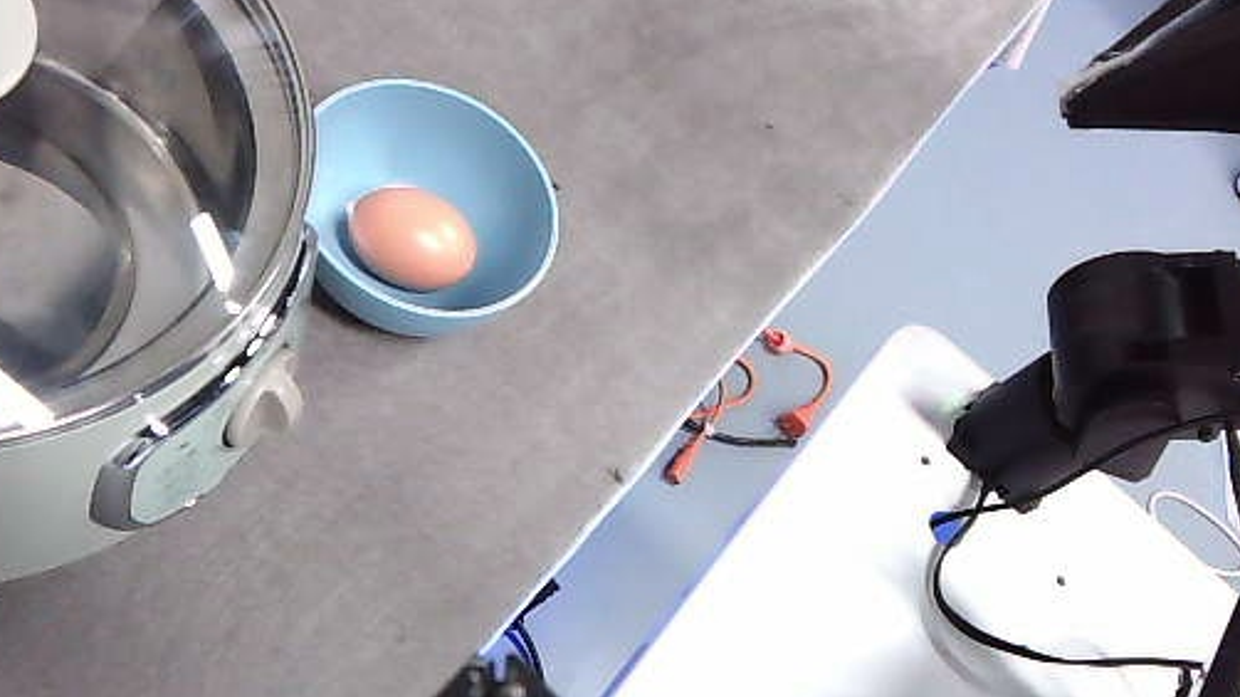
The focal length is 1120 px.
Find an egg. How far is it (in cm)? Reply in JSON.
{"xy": [413, 240], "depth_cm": 49.1}
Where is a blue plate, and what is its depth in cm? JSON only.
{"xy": [386, 132], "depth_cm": 50.9}
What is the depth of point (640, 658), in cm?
47.8
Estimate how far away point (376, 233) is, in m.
0.49
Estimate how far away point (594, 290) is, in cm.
55.6
